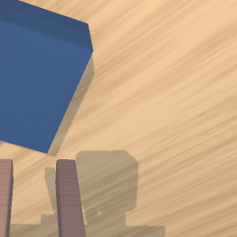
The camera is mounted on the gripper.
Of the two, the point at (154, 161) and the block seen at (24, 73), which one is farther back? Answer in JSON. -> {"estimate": "point at (154, 161)"}
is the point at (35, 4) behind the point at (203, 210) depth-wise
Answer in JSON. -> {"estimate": false}
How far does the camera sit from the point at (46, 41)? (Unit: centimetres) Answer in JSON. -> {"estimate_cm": 16}
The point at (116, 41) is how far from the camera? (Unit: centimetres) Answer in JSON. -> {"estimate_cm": 21}
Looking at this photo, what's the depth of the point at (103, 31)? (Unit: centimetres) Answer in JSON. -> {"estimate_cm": 20}
